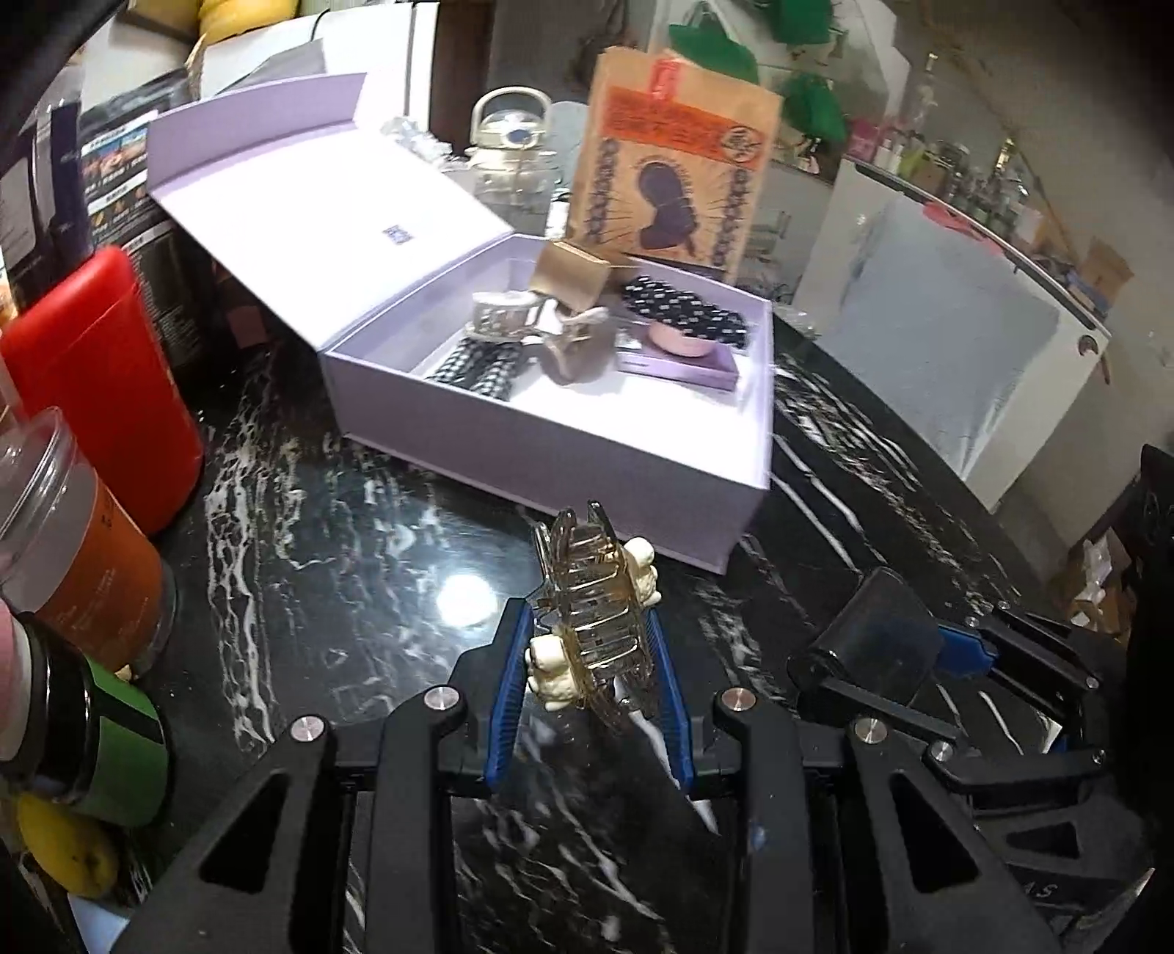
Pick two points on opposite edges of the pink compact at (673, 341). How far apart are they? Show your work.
True size: about 4.6 cm
Endpoints: (647, 332), (709, 354)
Size in the image = sqrt((709 - 647)^2 + (354 - 332)^2) = 66 px
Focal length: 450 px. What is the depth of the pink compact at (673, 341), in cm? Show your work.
Depth = focal length * true size / size in the image = 450 * 4.6 / 66 = 31.4 cm
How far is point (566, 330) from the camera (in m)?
0.27
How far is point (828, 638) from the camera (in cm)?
11.4
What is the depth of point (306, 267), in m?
0.20
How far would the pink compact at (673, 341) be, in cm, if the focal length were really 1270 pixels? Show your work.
Depth = focal length * true size / size in the image = 1270 * 4.6 / 66 = 88.5 cm
